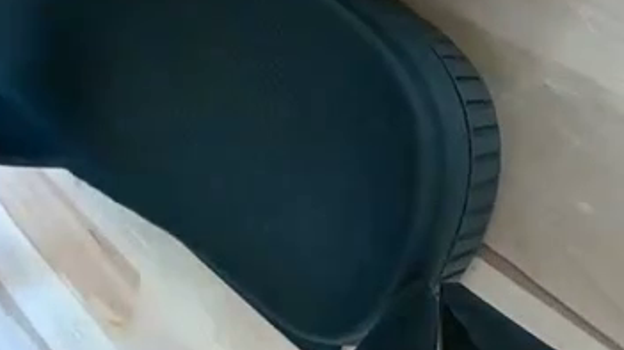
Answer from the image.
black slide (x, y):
(239, 123)
